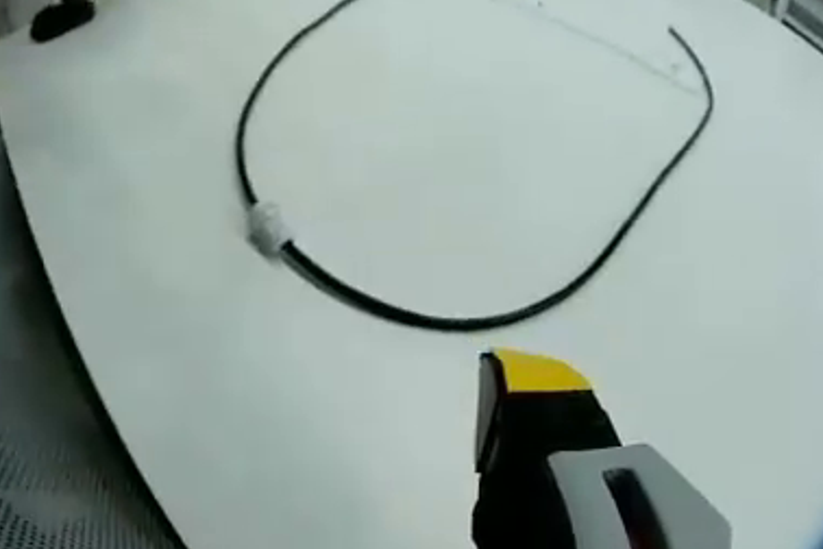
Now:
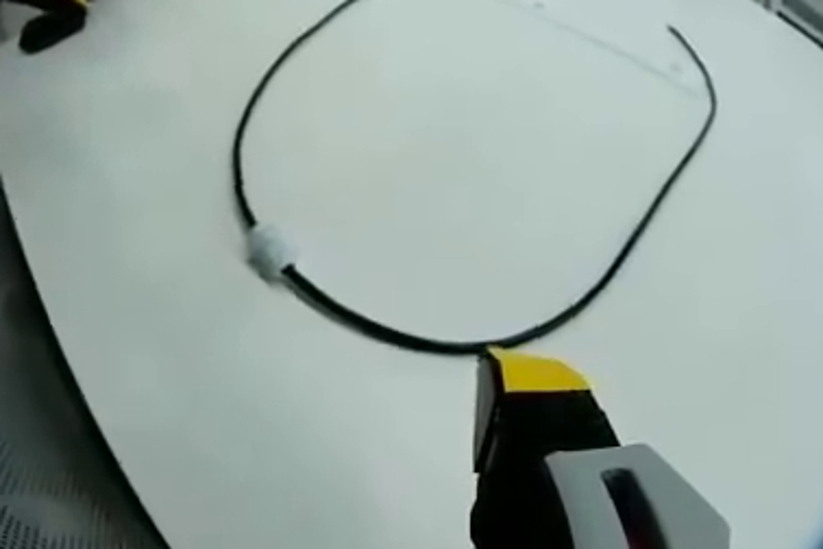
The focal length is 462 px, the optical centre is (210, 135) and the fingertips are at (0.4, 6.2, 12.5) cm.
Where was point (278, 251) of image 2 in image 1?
[277, 227]
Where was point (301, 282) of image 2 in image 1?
[300, 257]
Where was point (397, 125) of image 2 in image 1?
[397, 113]
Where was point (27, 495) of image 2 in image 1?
[31, 482]
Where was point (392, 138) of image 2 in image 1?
[393, 125]
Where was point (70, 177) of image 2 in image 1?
[79, 164]
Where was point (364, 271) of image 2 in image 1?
[363, 249]
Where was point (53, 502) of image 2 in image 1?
[57, 486]
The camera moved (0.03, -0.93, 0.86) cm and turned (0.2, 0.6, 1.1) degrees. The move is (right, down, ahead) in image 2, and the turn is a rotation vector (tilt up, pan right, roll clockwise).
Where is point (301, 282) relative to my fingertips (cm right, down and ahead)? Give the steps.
Same point in image 1: (300, 257)
Lens distortion: too large to triangulate
Estimated depth ≈ 24.4 cm
Right of the camera ≈ 5.1 cm
Down from the camera ≈ 8.1 cm
Offset = (right, down, depth) - fingertips = (5.1, 8.1, 24.4) - (0.4, 6.2, 12.5) = (4.7, 1.9, 11.9) cm
Would closing now pinch that exact spot? no
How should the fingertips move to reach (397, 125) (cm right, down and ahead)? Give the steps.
Same point in image 1: (397, 113)
Lens distortion: too large to triangulate
Estimated depth ≈ 33.8 cm
Right of the camera ≈ 14.5 cm
Down from the camera ≈ -0.8 cm
Offset = (right, down, depth) - fingertips = (14.5, -0.8, 33.8) - (0.4, 6.2, 12.5) = (14.1, -7.0, 21.3) cm
Would closing now pinch that exact spot? no
